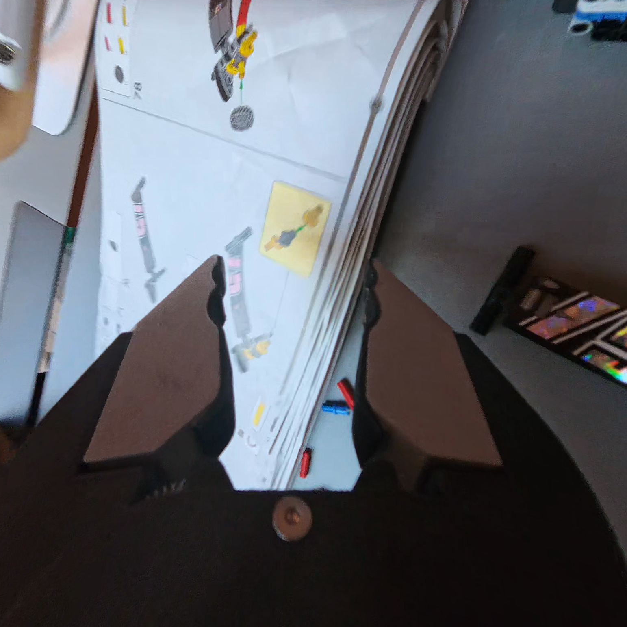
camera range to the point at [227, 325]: 0.199 meters.
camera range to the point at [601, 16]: 0.113 meters.
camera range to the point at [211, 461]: 0.062 meters.
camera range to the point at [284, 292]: 0.172 meters.
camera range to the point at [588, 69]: 0.126 meters.
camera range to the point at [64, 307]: 0.291 meters.
